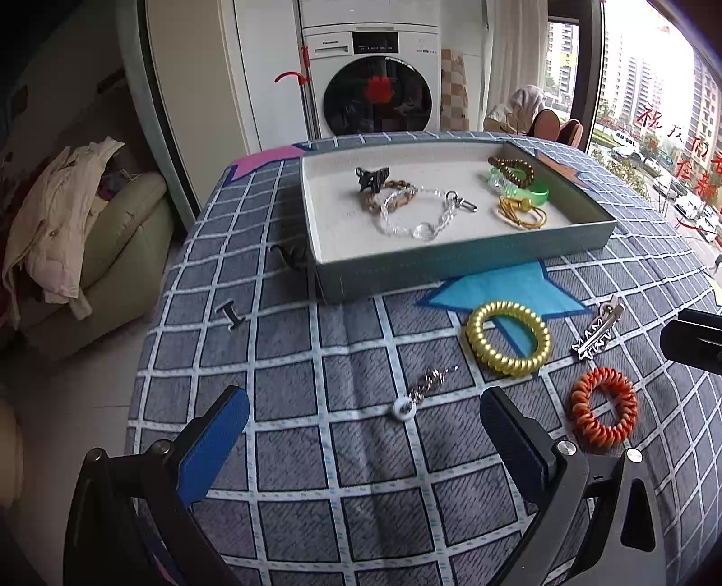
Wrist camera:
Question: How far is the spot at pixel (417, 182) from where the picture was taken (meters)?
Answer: 0.278m

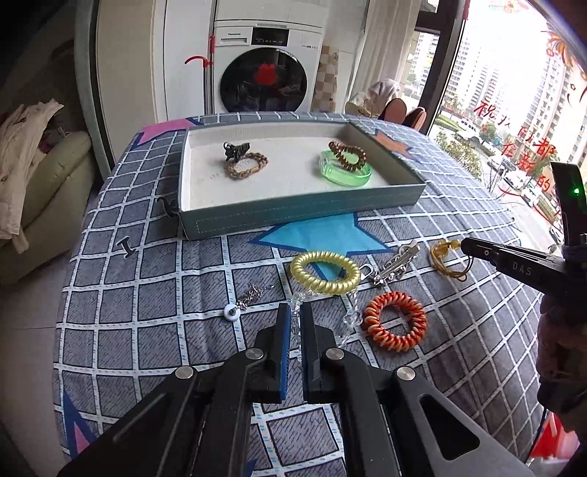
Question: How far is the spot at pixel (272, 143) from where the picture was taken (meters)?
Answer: 0.327m

